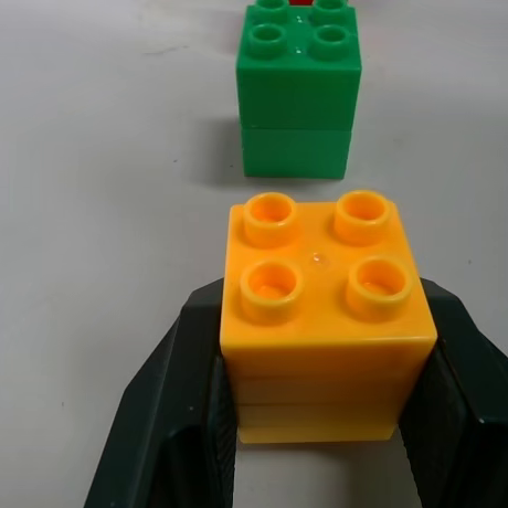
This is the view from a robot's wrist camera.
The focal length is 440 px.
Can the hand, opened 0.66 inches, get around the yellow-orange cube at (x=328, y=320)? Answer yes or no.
no

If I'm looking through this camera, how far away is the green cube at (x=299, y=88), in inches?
4.3

